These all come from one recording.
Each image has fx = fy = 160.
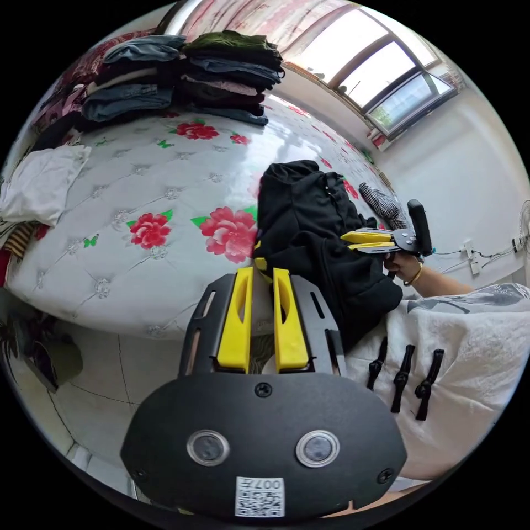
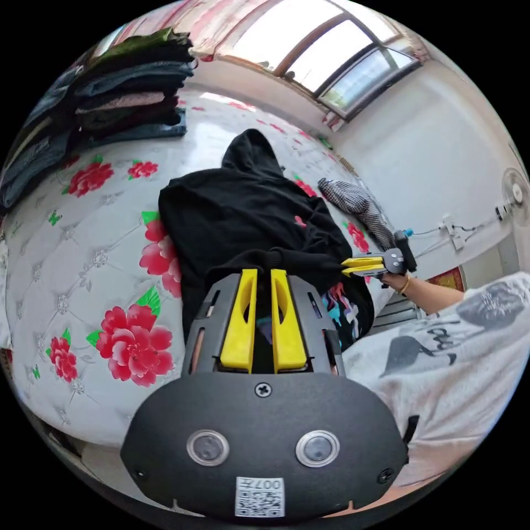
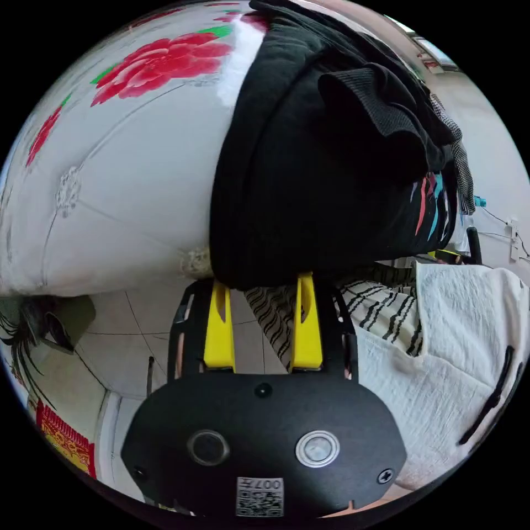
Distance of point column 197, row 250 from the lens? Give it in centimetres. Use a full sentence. In camera coordinates, point column 197, row 250 has a depth of 8.1 centimetres.
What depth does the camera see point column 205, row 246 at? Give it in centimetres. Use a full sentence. The distance between the lens and point column 205, row 246 is 8.2 centimetres.
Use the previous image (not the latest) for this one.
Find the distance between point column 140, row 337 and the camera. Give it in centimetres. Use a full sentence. Looking through the camera, point column 140, row 337 is about 18.1 centimetres away.
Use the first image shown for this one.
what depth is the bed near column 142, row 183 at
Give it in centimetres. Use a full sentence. The distance from the camera to the bed near column 142, row 183 comes out to 25.2 centimetres.
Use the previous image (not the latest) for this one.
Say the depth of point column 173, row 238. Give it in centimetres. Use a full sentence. In camera coordinates, point column 173, row 238 has a depth of 24.5 centimetres.
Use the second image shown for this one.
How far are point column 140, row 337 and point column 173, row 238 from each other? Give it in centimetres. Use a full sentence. The actual distance between point column 140, row 337 and point column 173, row 238 is close to 18.0 centimetres.
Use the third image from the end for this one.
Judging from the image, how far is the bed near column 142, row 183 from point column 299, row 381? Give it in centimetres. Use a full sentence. As the crow flies, the bed near column 142, row 183 to point column 299, row 381 is 42.7 centimetres.
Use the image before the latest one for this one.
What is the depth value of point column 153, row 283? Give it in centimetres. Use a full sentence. The distance from the camera to point column 153, row 283 is 22.2 centimetres.
